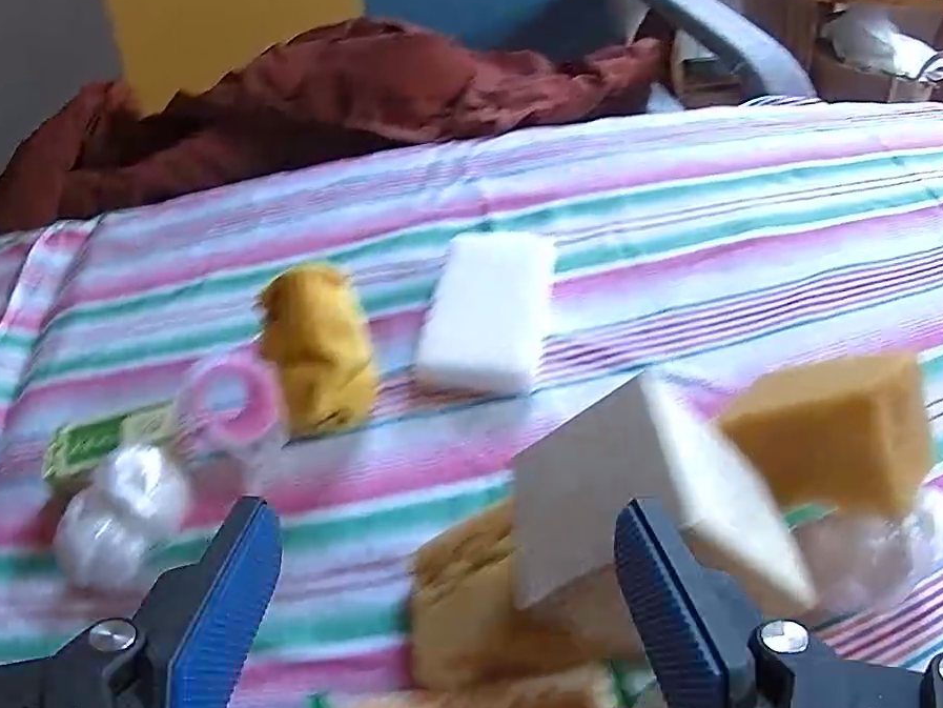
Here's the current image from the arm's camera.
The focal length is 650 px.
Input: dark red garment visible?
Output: yes
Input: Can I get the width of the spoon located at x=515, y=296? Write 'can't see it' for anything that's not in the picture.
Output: can't see it
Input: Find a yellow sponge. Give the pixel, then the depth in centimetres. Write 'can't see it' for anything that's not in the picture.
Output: x=462, y=600, 20.3 centimeters
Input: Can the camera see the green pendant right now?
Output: no
